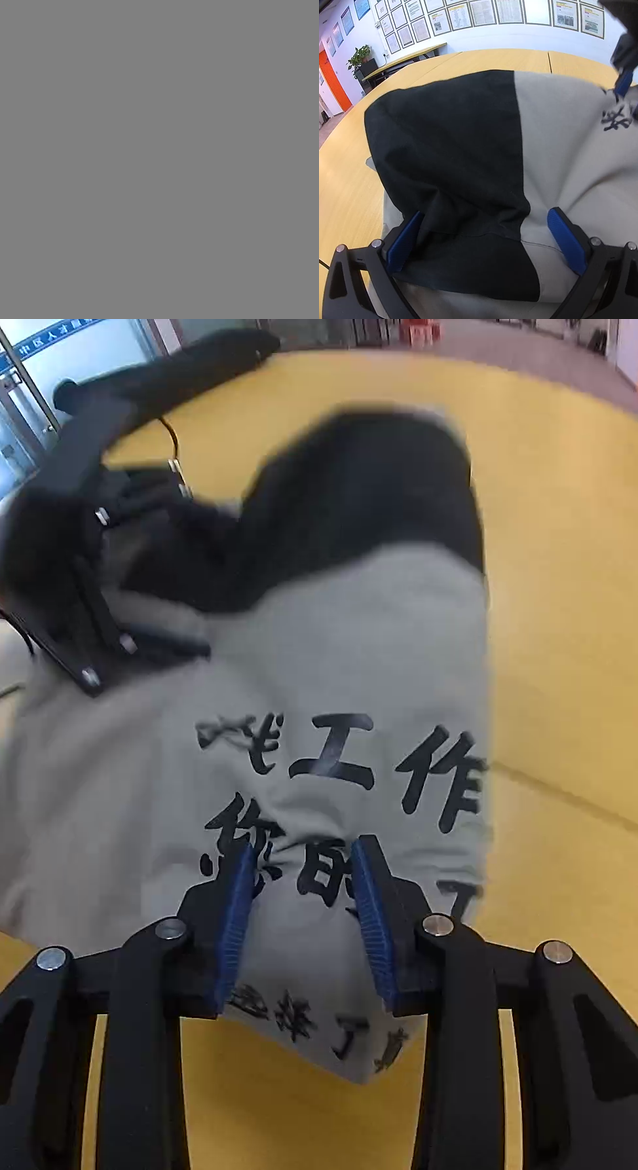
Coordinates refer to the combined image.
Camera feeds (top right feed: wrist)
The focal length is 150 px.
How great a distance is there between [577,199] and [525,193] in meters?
0.04

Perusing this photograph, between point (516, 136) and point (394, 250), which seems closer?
point (394, 250)

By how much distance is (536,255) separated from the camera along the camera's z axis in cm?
8.8

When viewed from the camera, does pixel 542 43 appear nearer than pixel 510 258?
No

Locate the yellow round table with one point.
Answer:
[338, 196]

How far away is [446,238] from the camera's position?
104 mm

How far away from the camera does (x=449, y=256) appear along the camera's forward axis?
0.306 feet

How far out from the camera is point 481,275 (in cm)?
8.1

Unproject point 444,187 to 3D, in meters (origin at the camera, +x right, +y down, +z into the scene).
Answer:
(-0.025, 0.021, 0.108)

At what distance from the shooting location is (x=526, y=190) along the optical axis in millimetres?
112

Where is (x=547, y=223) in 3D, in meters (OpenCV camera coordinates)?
(0.052, 0.048, 0.097)

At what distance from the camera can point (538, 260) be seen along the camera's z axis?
0.09 metres

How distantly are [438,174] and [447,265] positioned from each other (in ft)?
0.22

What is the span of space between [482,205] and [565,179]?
7.0cm

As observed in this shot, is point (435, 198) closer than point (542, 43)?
Yes

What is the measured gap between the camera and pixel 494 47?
1.27m

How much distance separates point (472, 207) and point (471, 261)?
0.138 ft

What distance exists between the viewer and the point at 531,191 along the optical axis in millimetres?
112
